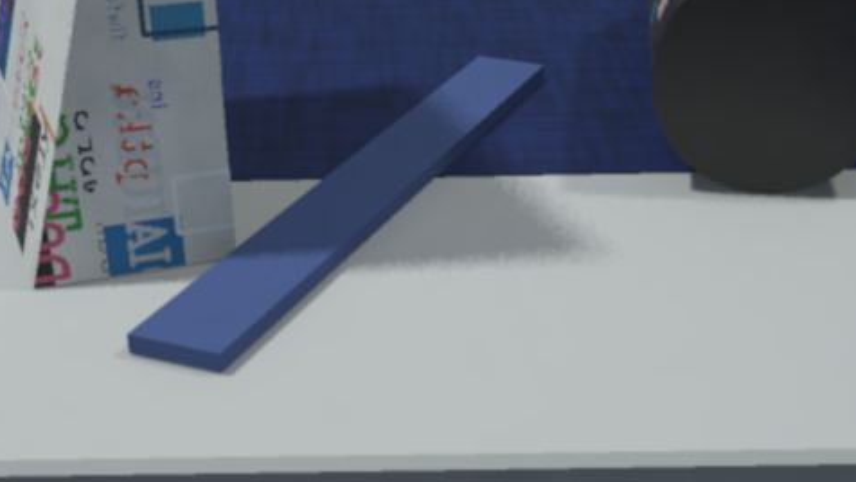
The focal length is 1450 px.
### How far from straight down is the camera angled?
Approximately 65°.

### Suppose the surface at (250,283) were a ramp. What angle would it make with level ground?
Approximately 0°.

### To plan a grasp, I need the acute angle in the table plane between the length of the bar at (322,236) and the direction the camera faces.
Approximately 23°.

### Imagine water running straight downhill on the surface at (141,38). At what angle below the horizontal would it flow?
Approximately 90°.

